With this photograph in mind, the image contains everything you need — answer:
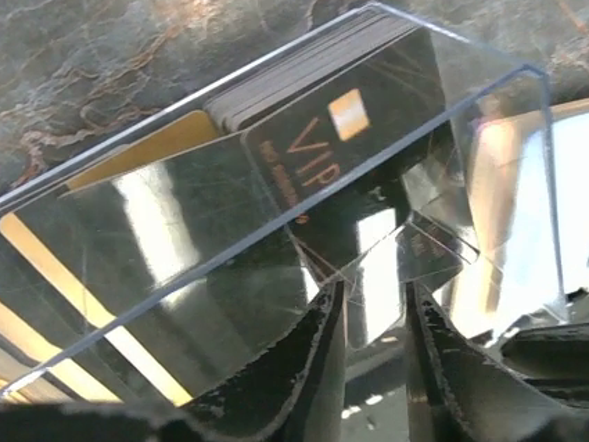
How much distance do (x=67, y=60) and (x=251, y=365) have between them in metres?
0.09

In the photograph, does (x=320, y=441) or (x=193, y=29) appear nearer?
(x=320, y=441)

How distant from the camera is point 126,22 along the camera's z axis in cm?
14.2

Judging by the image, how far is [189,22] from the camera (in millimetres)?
147

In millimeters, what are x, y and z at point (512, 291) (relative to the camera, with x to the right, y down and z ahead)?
(92, 30, 244)

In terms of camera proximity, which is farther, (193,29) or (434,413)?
(193,29)

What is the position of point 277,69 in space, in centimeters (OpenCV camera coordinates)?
(-0.4, -3.8, 15.4)

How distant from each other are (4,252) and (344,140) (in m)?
0.08

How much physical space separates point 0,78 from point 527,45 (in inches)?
5.96

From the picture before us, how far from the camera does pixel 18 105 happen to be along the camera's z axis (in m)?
0.14

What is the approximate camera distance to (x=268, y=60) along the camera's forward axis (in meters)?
0.16

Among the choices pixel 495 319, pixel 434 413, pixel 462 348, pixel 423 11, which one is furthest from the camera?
pixel 495 319

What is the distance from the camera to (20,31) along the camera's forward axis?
0.14 m

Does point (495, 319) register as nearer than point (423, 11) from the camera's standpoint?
No

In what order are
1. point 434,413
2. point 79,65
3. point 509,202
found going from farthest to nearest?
point 509,202
point 79,65
point 434,413

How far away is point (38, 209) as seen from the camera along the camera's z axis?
145 millimetres

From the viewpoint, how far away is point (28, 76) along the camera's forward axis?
5.52 inches

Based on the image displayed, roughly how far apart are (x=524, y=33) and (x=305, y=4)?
0.260 feet

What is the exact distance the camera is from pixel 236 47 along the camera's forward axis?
0.507 feet

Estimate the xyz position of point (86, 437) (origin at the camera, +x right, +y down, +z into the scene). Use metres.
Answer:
(-0.011, 0.012, 0.034)

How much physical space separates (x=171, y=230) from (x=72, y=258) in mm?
23

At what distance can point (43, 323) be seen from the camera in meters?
0.15
